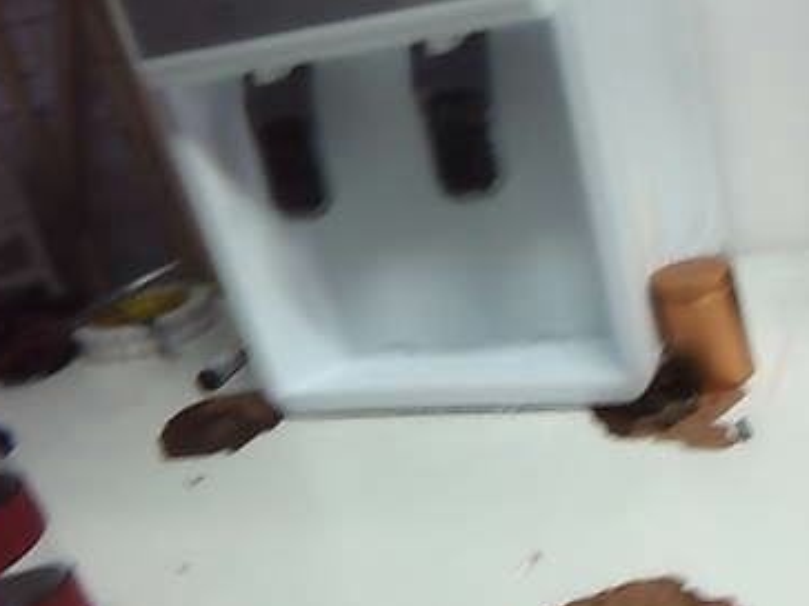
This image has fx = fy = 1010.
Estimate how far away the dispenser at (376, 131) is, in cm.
63.7
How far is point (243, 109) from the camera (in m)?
0.57
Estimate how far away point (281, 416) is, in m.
0.64
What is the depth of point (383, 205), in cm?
59.0
